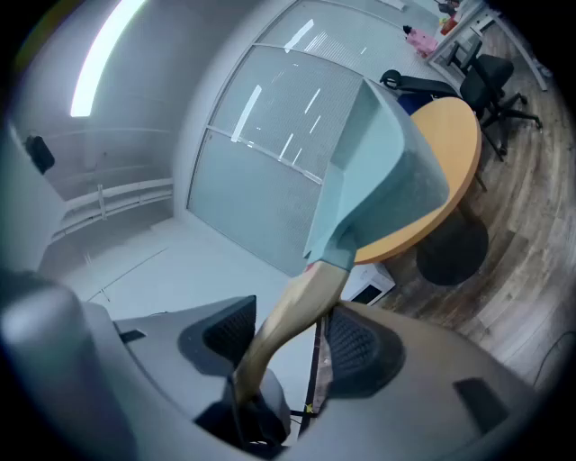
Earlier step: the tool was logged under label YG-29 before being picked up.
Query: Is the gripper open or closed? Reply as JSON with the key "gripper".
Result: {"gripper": "closed"}
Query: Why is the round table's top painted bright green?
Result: It isn't green; it's light wood-coloured.
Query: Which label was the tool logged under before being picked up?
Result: The tool was logged under label YG-29.
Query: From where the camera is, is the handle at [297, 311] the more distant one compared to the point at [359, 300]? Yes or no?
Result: no
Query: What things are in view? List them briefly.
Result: Gripper, pale blue scoop-like tool with a wooden handle, round table, black office chair, glass panels, ceiling light, wood-look floor.
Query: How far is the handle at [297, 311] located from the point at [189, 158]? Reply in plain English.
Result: The 3D distance between the handle at [297, 311] and the point at [189, 158] comes to 1.90m.
